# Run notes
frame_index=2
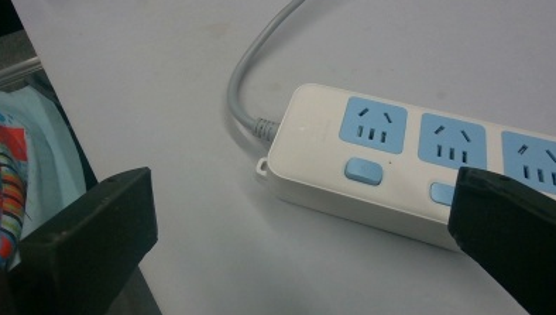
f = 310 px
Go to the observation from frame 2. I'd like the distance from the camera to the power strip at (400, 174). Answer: Approximately 0.157 m.
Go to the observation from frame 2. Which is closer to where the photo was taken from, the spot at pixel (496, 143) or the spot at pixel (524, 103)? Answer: The spot at pixel (496, 143) is closest.
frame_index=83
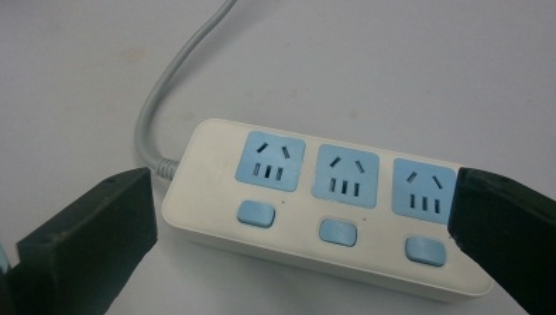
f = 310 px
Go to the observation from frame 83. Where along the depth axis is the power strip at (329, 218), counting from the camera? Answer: About 0.157 m.
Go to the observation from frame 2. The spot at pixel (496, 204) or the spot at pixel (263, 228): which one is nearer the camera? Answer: Going with the spot at pixel (496, 204).
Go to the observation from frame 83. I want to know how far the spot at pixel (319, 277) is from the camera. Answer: Its depth is about 0.170 m.
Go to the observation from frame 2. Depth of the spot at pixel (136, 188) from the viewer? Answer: The depth is 0.080 m.
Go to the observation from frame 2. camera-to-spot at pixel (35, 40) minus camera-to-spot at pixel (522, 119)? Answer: 0.060 m behind.
